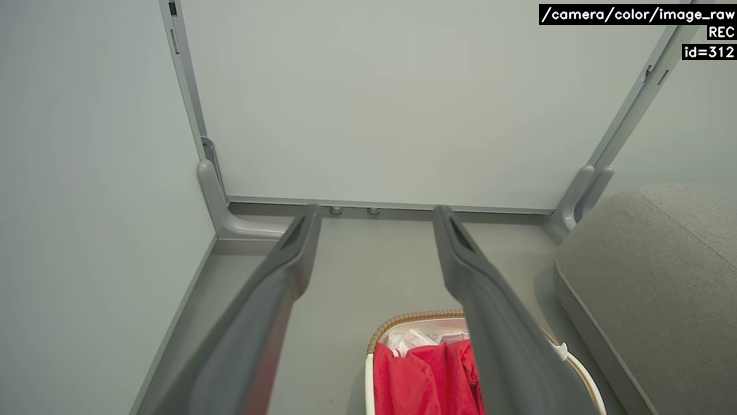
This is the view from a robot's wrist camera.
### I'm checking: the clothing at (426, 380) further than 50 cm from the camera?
No

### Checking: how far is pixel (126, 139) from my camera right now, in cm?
32.8 cm

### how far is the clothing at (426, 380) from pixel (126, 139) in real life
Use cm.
47.8 cm

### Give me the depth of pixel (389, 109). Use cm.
61.7 cm

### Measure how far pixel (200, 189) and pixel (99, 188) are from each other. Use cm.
24.0 cm

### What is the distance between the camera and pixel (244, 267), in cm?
64.8 cm

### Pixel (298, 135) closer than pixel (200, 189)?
No

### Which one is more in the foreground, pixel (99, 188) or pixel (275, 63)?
Pixel (99, 188)

